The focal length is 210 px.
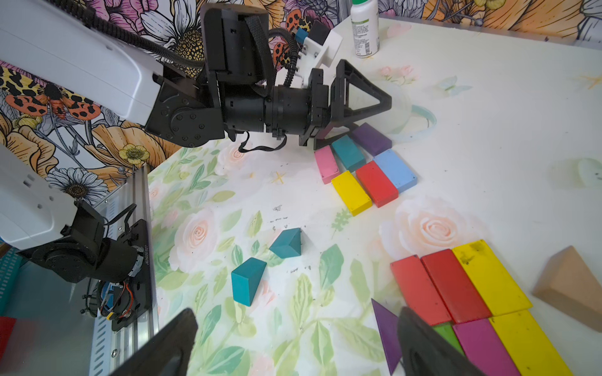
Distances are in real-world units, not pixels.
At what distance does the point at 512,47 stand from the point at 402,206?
0.315 m

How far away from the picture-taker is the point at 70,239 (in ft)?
0.916

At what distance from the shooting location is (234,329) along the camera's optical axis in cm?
27.2

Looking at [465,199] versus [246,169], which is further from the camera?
[246,169]

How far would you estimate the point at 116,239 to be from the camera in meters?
0.459

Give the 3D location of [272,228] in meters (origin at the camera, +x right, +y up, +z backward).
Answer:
(-0.035, -0.047, -0.328)

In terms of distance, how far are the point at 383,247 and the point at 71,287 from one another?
61.3 centimetres

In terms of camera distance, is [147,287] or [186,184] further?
[186,184]

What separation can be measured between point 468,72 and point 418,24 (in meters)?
0.200

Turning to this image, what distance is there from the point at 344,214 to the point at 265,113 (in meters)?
0.165

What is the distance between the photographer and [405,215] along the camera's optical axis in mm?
263

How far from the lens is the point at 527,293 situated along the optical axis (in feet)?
0.622

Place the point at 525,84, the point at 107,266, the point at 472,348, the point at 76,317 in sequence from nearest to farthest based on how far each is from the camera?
the point at 472,348
the point at 525,84
the point at 107,266
the point at 76,317

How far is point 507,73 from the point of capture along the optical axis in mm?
311

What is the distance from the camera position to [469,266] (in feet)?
0.665

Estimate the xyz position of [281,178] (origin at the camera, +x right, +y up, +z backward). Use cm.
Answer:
(-2.5, 2.9, -37.3)

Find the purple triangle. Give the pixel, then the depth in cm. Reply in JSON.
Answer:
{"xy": [387, 332], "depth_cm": 19.0}

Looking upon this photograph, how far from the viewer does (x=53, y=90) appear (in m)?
0.430
